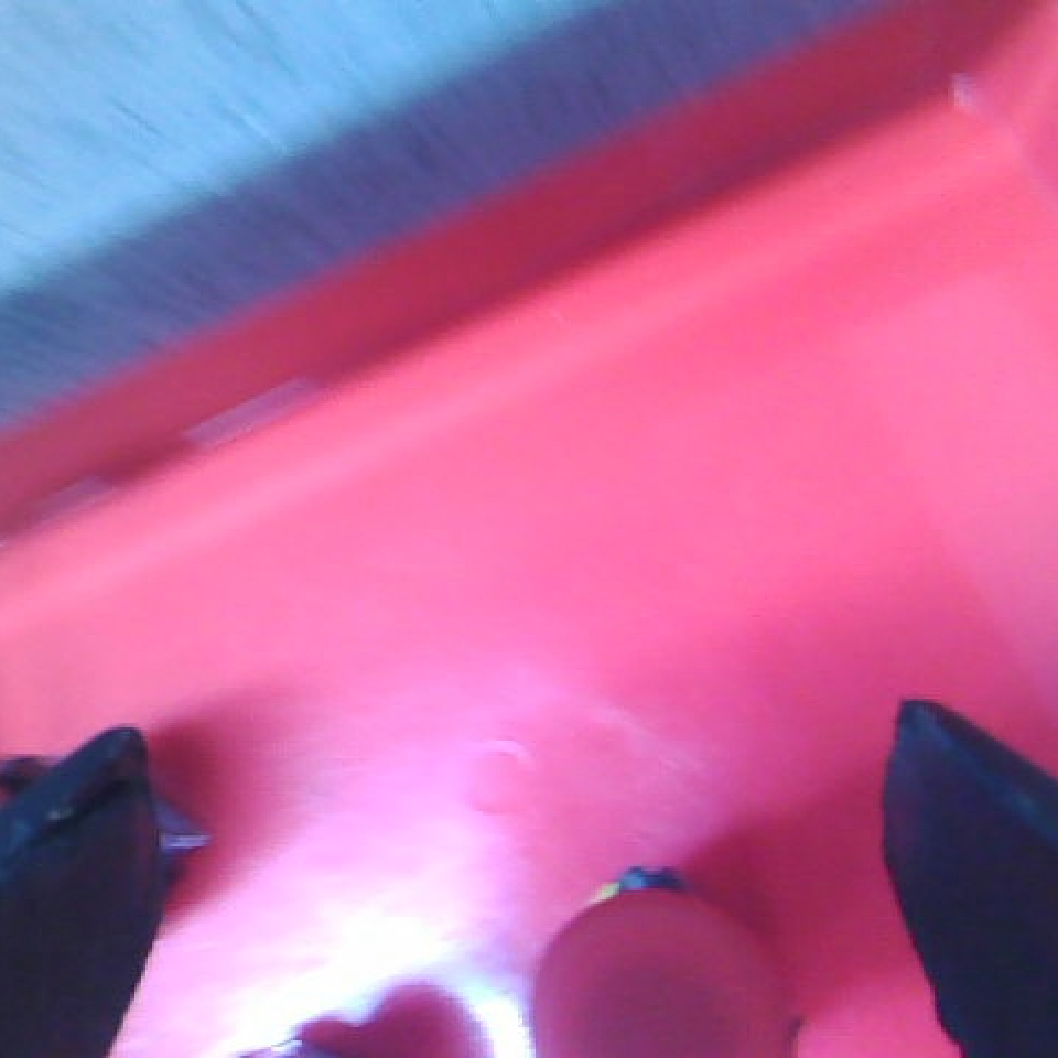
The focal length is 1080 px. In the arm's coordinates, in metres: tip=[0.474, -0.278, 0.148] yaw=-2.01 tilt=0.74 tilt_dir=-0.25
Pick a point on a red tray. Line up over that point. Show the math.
Red tray: at (558, 605)
Spot straight below the gripper: (640, 860)
Error right in the picture ≈ -0.015 m
Error up in the picture ≈ 0.055 m
Picture right, in the arm's axes = (cos(yaw), sin(yaw)) = (cos(-2.01), sin(-2.01)) = (-0.425, -0.905)
Picture up, in the arm's axes = (-sin(yaw), cos(yaw)) = (0.905, -0.425)
Move = error right * picture right + error up * picture up = -0.015 * (-0.425, -0.905) + 0.055 * (0.905, -0.425) = (0.056, -0.010) m
New position = tip + move = (0.474, -0.278) + (0.056, -0.010) = (0.530, -0.288) m
Length of the move = sqrt(0.056^2 + (-0.010)^2) = 0.057 m
Lined up before the move (within 0.02 m)? 0.057 >= 0.02, so no
